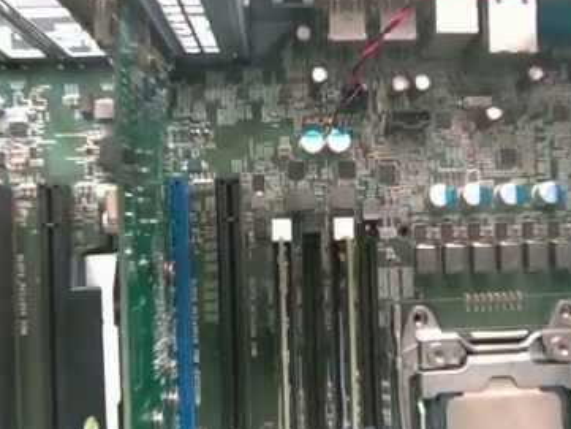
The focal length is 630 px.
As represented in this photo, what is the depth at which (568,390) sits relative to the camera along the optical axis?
22.3cm

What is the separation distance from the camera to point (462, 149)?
23.0cm

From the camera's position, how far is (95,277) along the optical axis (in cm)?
16.4

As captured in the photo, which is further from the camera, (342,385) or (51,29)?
(342,385)

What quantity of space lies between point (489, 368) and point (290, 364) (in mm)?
72

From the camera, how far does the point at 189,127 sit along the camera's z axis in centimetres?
23.1

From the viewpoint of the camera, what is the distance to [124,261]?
0.526ft

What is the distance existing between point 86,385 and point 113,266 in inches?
1.18

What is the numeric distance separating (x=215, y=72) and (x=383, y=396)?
13.3cm

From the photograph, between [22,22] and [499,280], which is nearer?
[22,22]

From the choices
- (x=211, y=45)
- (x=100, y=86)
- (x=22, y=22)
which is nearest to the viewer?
(x=22, y=22)

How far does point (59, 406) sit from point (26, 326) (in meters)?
0.030

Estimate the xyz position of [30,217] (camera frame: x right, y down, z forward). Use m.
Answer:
(-0.090, 0.001, 0.230)

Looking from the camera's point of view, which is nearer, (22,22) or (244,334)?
(22,22)

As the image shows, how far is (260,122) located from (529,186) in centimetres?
10.3

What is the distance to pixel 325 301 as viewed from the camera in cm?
22.5

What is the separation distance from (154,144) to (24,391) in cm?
10.4

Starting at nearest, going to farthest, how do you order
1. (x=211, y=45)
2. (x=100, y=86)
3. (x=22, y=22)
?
(x=22, y=22) → (x=211, y=45) → (x=100, y=86)

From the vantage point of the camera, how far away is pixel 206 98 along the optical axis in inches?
9.12

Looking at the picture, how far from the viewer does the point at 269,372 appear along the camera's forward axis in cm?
22.7

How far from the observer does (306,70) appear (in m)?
0.231

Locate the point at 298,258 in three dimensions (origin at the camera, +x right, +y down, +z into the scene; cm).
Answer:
(0.5, 1.6, 22.4)

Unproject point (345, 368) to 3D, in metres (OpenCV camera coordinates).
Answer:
(0.022, 0.055, 0.224)
